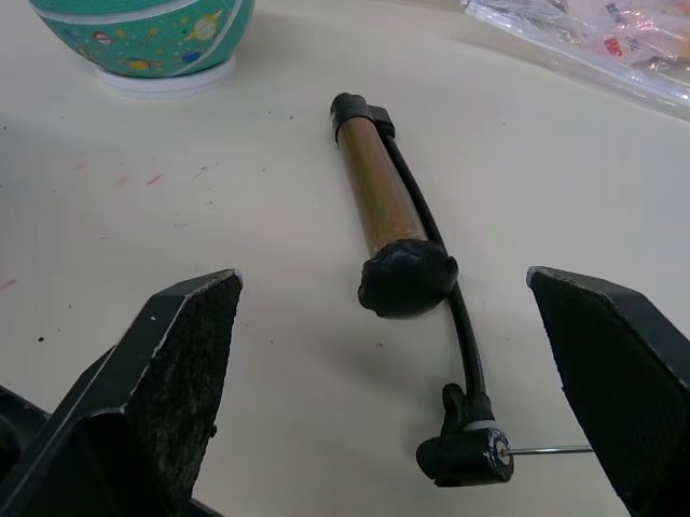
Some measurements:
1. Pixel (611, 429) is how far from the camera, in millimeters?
71
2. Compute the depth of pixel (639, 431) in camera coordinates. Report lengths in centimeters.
6.5
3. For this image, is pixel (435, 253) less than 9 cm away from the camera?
no
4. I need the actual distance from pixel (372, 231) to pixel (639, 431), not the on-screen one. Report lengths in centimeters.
15.3
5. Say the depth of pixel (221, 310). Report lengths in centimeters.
8.9
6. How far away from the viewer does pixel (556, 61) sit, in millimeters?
414
